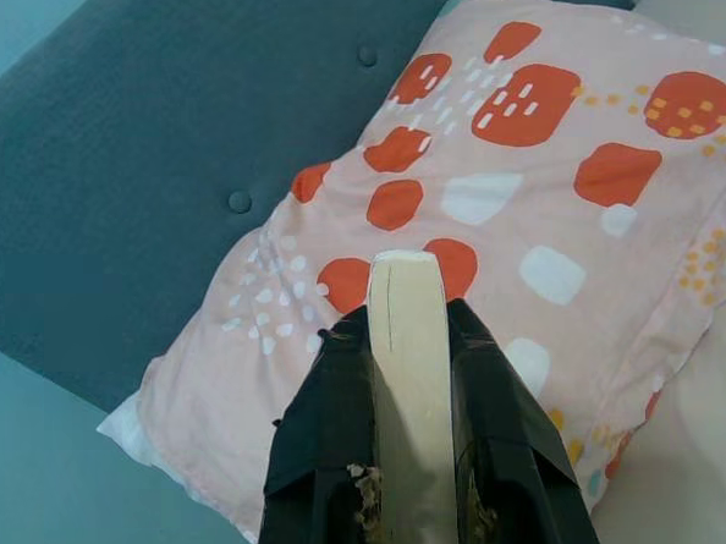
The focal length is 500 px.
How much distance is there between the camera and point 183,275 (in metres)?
0.48

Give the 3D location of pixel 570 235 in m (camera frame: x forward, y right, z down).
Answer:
(0.371, 0.156, -0.028)

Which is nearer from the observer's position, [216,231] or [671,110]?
[671,110]

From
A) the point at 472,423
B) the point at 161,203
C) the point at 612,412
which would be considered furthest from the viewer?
the point at 161,203

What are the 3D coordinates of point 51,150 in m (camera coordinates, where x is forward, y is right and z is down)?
(0.420, -0.270, -0.105)

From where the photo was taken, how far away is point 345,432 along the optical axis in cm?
6.6

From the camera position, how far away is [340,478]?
0.06 m

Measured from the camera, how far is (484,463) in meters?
0.06

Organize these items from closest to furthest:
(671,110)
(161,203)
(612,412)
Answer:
(612,412) < (671,110) < (161,203)

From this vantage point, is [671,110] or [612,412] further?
[671,110]

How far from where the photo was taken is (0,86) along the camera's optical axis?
1.301 ft

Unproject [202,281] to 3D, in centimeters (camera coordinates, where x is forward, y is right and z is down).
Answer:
(49.4, -16.2, 0.9)

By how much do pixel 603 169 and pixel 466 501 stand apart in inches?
14.90

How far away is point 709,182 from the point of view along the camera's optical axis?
379mm

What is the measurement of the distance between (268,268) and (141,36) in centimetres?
24.8

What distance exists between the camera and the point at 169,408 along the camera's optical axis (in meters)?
0.40

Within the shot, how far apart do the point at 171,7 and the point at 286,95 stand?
13.4 centimetres

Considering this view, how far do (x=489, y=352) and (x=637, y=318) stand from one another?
0.33 meters

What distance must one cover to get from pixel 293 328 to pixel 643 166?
0.978ft

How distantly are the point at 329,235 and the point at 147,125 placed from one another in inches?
8.21

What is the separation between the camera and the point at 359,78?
1.874 feet

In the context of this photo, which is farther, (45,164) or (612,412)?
(45,164)

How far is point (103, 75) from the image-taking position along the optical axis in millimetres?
434
